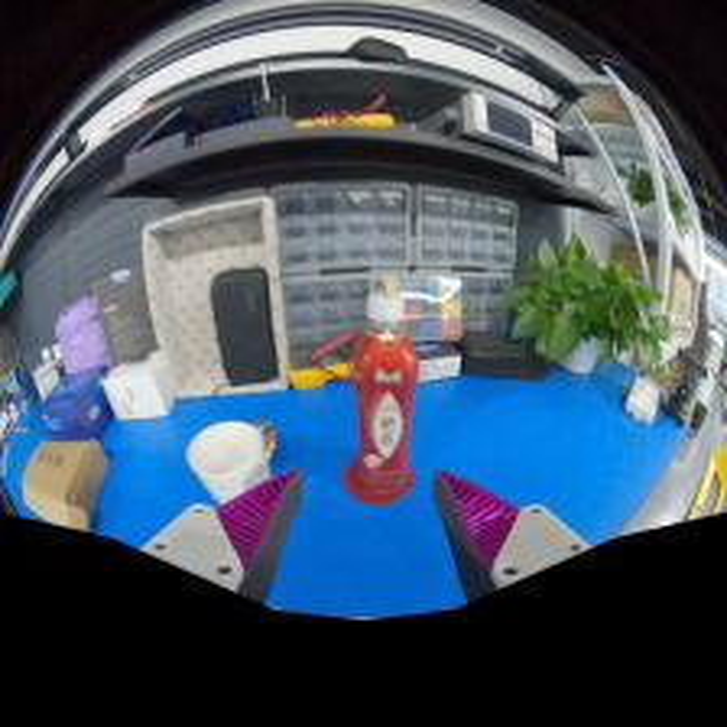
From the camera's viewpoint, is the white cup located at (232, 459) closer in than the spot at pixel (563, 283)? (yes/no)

yes

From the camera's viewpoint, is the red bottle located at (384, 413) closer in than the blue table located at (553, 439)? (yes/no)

yes

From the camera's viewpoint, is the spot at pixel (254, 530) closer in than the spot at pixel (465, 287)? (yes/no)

yes

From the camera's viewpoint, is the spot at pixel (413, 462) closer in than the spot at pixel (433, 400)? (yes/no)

yes

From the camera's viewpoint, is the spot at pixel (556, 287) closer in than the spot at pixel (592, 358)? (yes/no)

yes

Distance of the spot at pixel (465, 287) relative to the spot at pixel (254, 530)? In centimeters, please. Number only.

64.5

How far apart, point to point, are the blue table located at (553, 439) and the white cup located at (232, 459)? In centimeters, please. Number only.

47.4

